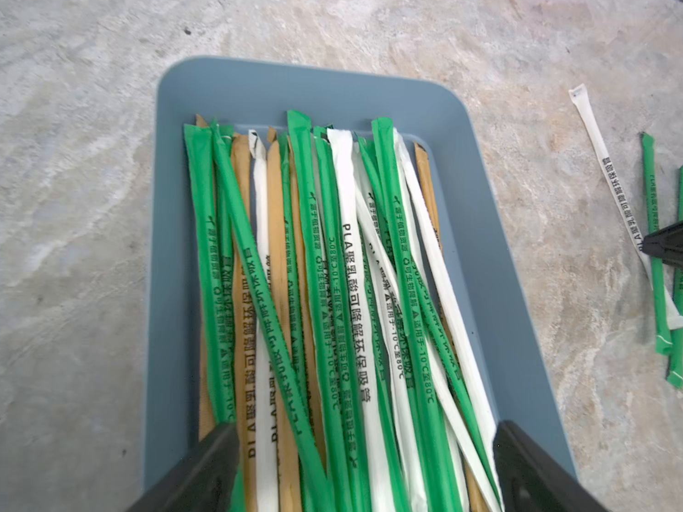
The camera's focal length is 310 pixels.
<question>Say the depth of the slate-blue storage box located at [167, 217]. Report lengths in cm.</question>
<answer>Estimated at 15.7 cm.</answer>
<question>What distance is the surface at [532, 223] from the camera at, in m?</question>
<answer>0.241 m, roughly.</answer>
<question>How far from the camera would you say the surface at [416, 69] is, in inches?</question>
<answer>Roughly 10.6 in.</answer>
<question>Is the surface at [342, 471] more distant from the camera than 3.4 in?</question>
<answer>yep</answer>
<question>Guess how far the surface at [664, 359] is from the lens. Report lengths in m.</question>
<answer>Close to 0.225 m.</answer>
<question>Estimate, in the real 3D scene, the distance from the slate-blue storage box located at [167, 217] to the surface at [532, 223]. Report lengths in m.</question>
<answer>It's about 0.255 m.</answer>
